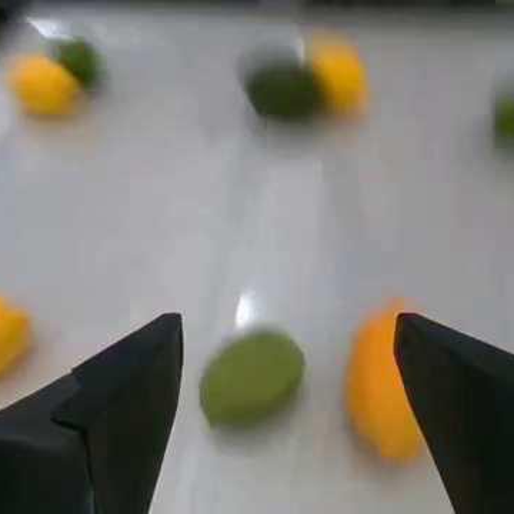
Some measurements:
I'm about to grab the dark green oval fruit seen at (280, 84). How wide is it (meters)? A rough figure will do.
~0.06 m.
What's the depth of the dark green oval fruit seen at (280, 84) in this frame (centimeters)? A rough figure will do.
~38 cm.
